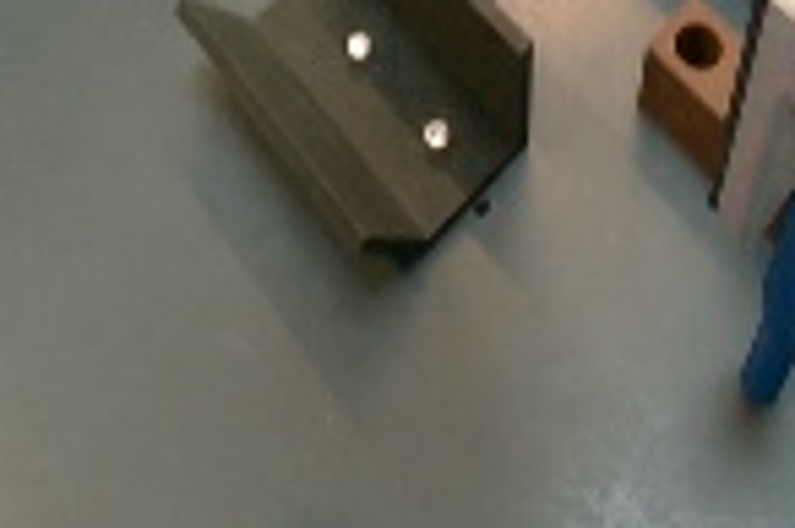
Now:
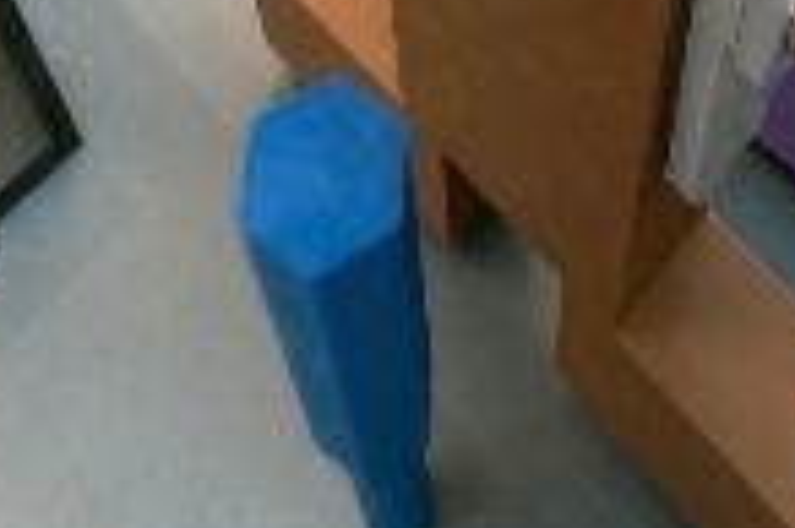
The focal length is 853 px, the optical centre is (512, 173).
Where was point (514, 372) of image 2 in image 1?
out of view
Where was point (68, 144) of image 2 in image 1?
[521, 146]
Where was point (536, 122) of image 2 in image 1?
out of view
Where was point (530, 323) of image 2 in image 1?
out of view
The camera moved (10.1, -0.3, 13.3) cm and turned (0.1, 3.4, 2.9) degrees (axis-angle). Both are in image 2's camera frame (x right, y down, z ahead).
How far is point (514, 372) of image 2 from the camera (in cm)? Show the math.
Match in image 1: out of view, so can't triangulate
Depth by eye ≈ 20.1 cm
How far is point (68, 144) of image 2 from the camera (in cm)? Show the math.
Match in image 1: (521, 146)
Lens distortion: small
With the camera's turn undone = (521, 146) rotated by (-0.1, -3.4, -2.9) degrees = (469, 148)
Shift in x = 469 − 68 = 401 px
Pixels from centre = 469 − 512 = -43 px
Depth = (focal length × move right − pixels from centre × move ahead) / shift = (853 × 10.1 − (-43) × 13.3) / 401 = (8615.3 − (-571.9)) / 401 = 9187.2 / 401 = 22.9 cm
